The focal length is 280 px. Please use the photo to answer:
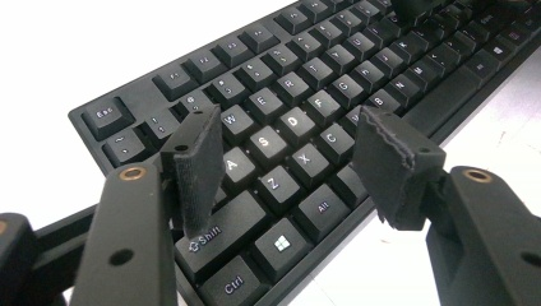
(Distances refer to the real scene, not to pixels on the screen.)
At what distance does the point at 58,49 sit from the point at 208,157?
0.15 meters

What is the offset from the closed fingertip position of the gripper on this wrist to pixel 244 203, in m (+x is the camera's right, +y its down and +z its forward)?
(-0.016, 0.026, 0.009)

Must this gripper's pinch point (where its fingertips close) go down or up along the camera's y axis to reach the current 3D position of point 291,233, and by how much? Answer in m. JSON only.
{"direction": "down", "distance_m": 0.038}

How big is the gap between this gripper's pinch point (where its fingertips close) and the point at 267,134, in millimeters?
26

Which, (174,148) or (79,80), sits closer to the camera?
(174,148)

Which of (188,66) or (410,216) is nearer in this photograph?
(410,216)

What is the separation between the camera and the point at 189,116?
9.6cm

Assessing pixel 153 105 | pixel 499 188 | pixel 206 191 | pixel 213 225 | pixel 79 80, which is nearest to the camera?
pixel 499 188

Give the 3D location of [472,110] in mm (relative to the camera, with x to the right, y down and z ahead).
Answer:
(117, -25, 159)

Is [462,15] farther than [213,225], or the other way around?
[462,15]

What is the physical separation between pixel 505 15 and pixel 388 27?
95 mm

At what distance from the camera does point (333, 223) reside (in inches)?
4.62

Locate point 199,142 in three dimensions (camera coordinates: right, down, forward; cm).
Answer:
(-2.1, -0.3, 8.1)

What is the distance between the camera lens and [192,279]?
105 millimetres

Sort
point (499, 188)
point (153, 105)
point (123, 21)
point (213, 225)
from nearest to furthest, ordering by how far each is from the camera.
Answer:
point (499, 188), point (213, 225), point (153, 105), point (123, 21)

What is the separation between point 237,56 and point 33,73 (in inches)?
4.76

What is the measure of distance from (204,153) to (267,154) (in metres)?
0.05

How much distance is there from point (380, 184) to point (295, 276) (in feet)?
0.17

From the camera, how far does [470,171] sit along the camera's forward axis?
0.07 metres

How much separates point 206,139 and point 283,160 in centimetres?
5.4

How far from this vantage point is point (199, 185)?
0.08 meters

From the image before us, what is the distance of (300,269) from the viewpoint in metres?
0.11

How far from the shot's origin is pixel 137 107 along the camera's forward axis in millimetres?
137

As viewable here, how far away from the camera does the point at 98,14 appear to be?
0.19 meters

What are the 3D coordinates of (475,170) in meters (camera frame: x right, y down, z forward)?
(0.052, 0.004, 0.070)

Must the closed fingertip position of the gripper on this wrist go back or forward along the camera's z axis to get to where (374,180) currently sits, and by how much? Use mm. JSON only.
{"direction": "back", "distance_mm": 21}

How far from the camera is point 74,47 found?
6.82 inches
